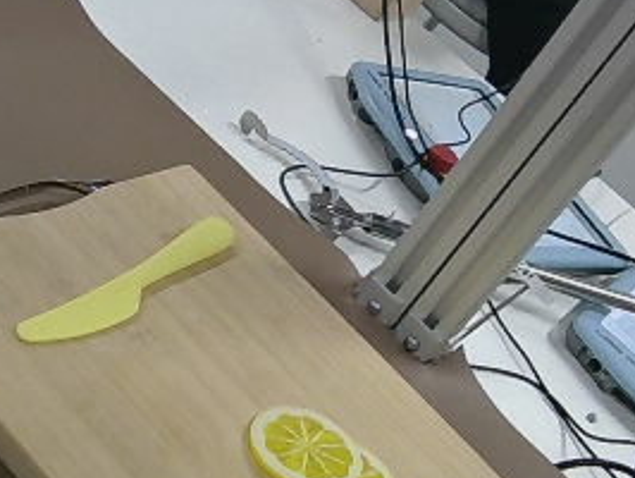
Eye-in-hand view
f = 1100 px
please estimate depth for point column 280, row 63
(in centimeters) Digits only. 113.6
What is the depth value of point column 185, row 70 in centimeters? Digits only. 103.1
distance from camera to point column 371, row 476 in centimeters? Digits only. 55.1
Point column 113, row 419 and point column 621, row 304: which one is nearer to the camera? point column 113, row 419
